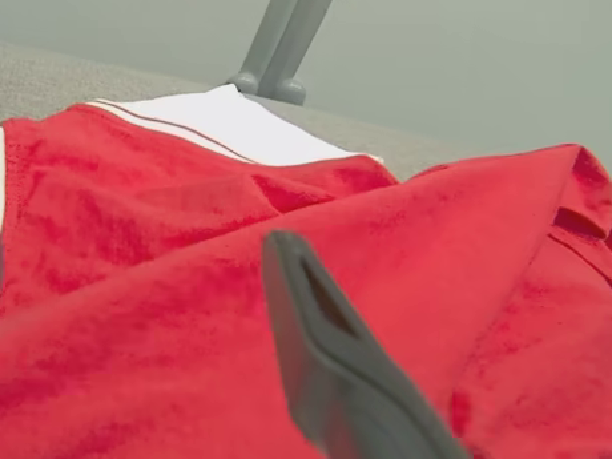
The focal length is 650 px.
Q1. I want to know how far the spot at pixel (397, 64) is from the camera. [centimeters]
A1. 75.7 centimeters

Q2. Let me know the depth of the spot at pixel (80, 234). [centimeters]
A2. 23.3 centimeters

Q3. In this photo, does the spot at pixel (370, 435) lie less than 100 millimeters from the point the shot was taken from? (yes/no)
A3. yes

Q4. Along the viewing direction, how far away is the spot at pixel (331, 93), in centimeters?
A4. 76.2 centimeters

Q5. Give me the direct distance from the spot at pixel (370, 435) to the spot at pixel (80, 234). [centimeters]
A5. 17.9 centimeters

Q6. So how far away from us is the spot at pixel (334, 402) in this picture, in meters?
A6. 0.085 meters

